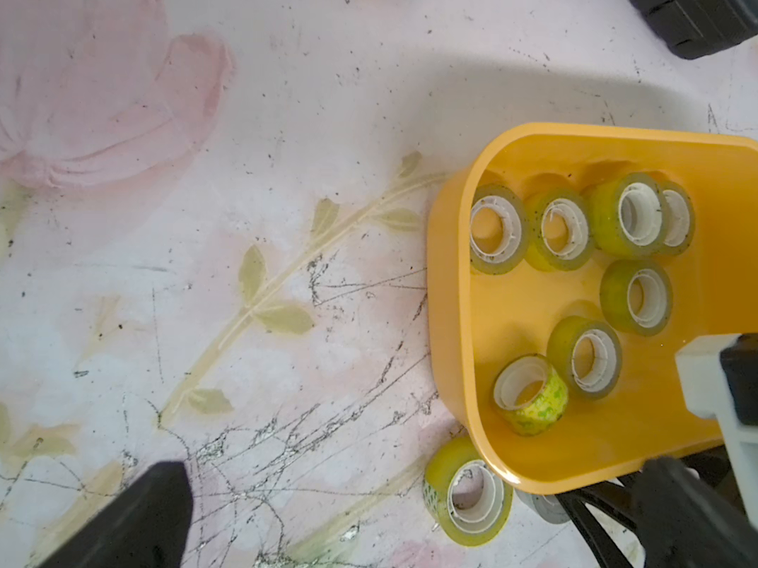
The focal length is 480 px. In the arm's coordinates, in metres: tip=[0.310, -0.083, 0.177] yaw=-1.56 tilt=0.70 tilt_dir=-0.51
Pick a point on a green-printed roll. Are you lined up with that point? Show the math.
Green-printed roll: at (580, 333)
Spot straight below the gripper: (296, 365)
Error right in the picture: about 0.170 m
Error up in the picture: about 0.008 m
Picture right, in the arm's axes = (cos(yaw), sin(yaw)) = (cos(-1.56), sin(-1.56)) = (0.011, -1.000)
Picture up, in the arm's axes = (-sin(yaw), cos(yaw)) = (1.000, 0.011)
Move = error right * picture right + error up * picture up = 0.170 * (0.011, -1.000) + 0.008 * (1.000, 0.011) = (0.010, -0.170) m
Goal = tip + move = (0.310, -0.083) + (0.010, -0.170) = (0.320, -0.253) m
Distance to move = sqrt(0.010^2 + (-0.170)^2) = 0.170 m
Lined up (within 0.02 m)? 0.170 >= 0.02, so no
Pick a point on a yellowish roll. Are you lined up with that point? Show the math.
Yellowish roll: at (623, 200)
Spot straight below the gripper: (296, 365)
Error right in the picture: about 0.194 m
Error up in the picture: about 0.085 m
Picture right, in the arm's axes = (cos(yaw), sin(yaw)) = (cos(-1.56), sin(-1.56)) = (0.011, -1.000)
Picture up, in the arm's axes = (-sin(yaw), cos(yaw)) = (1.000, 0.011)
Move = error right * picture right + error up * picture up = 0.194 * (0.011, -1.000) + 0.085 * (1.000, 0.011) = (0.087, -0.193) m
Goal = tip + move = (0.310, -0.083) + (0.087, -0.193) = (0.397, -0.276) m
Distance to move = sqrt(0.087^2 + (-0.193)^2) = 0.212 m
Lined up (within 0.02 m)? 0.212 >= 0.02, so no
